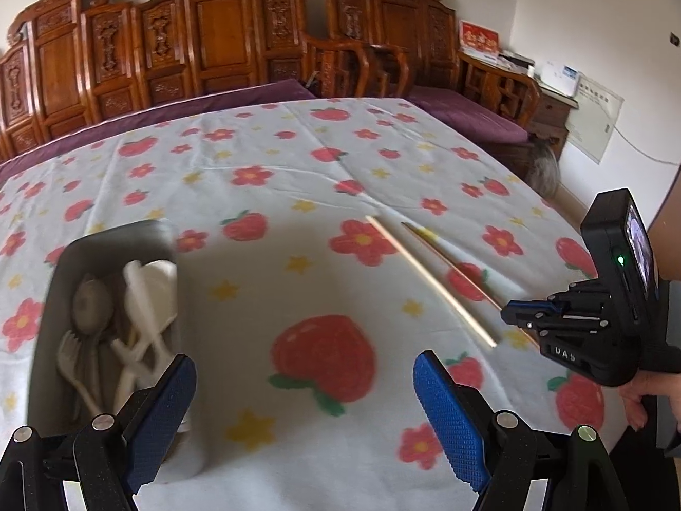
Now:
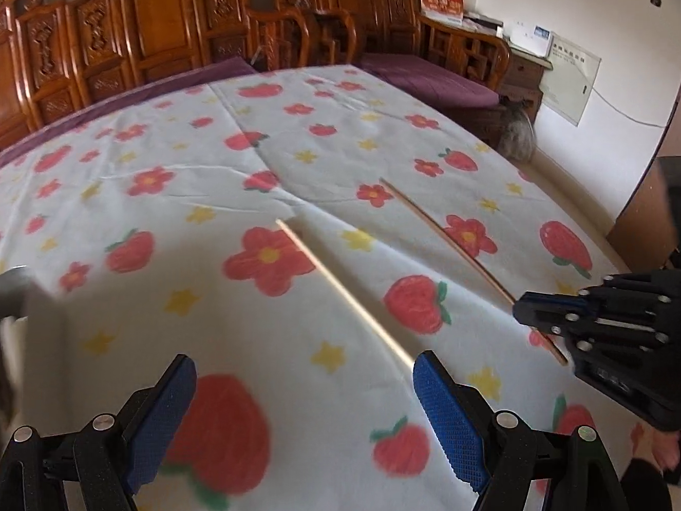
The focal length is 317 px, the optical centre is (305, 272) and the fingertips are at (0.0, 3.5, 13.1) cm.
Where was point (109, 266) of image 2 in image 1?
[226, 235]
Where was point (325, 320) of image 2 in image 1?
[408, 285]
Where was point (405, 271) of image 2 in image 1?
[461, 260]
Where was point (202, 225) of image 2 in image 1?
[306, 214]
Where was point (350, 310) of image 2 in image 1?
[425, 280]
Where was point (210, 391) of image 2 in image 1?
[329, 326]
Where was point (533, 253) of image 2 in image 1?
[551, 259]
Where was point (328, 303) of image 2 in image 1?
[409, 274]
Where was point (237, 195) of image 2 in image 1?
[331, 195]
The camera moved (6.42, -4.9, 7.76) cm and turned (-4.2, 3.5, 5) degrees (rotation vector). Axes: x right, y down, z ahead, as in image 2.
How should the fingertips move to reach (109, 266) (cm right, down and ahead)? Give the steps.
In image 1: (226, 235)
Lens distortion: too large to triangulate
Estimated depth ≈ 23.7 cm
Right of the camera ≈ -17.1 cm
Down from the camera ≈ -0.5 cm
Offset = (right, down, depth) − fingertips = (-17.1, -0.5, 23.7) − (0.0, 3.5, 13.1) = (-17.1, -4.0, 10.6) cm
Is that point where the fingertips would close? no
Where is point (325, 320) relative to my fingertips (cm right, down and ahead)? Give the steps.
In image 1: (408, 285)
Lens distortion: small
Without the rotation = (408, 285) rotated by (4.2, -3.5, -5) degrees = (387, 254)
Shift in y = 254 − 320 = -66 px
Pixels from centre = 254 − 272 = -18 px
Depth = (focal length × move down − pixels from centre × move ahead) / shift = (317 × (-4.9) − (-18) × 7.76) / (-66) = (-1553.3 − (-139.68)) / (-66) = -1413.62 / (-66) = 21.4 cm
Right of the camera = (x − centre x) × depth / focal length = (325 − 305) × 21.4 / 317 = 1.4 cm
Down from the camera = (y − centre y) × depth / focal length = (320 − 272) × 21.4 / 317 = 3.2 cm
Offset = (right, down, depth) − fingertips = (1.4, 3.2, 21.4) − (0.0, 3.5, 13.1) = (1.4, -0.3, 8.3) cm
Is that point where the fingertips would close? no
